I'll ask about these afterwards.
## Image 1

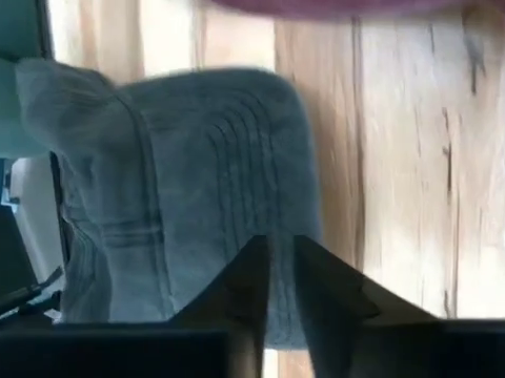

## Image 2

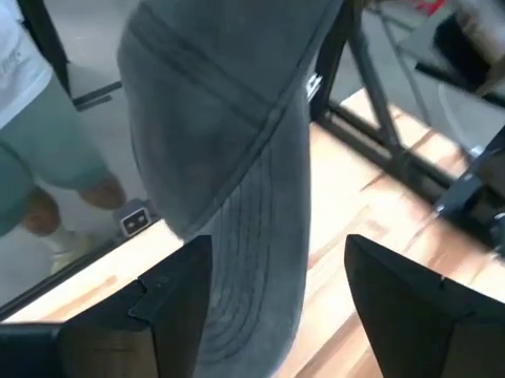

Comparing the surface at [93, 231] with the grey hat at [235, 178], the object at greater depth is the surface at [93, 231].
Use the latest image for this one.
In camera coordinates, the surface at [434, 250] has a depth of 56.9 centimetres.
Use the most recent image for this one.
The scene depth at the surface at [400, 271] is 7.7 centimetres.
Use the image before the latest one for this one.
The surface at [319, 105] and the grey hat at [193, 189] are 6.7 centimetres apart.
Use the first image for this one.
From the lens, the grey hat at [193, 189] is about 14.0 centimetres away.
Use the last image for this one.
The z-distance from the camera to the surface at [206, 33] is 12.6 centimetres.
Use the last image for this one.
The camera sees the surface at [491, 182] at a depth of 51.7 centimetres.
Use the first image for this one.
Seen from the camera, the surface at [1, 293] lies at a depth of 189.0 centimetres.
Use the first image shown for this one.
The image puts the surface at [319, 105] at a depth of 15.3 centimetres.
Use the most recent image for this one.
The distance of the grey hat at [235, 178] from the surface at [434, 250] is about 54.3 centimetres.
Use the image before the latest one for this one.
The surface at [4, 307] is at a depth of 188.2 centimetres.
